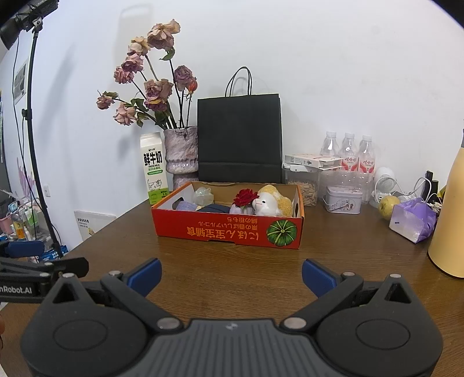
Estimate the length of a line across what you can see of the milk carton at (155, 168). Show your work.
Real size ≈ 7.1 cm
Edges: (143, 170), (165, 167)
Size in pixels = √((165 - 143)² + (170 - 167)²) = 22 px
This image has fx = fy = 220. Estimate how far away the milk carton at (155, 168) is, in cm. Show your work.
Distance = focal length · real size / size in pixels = 220 · 7.1 / 22 = 71.0 cm
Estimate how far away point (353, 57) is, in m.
0.49
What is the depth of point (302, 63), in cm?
55.1
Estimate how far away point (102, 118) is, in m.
0.81
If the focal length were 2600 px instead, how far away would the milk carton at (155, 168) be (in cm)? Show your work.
Distance = focal length · real size / size in pixels = 2600 · 7.1 / 22 = 839.1 cm
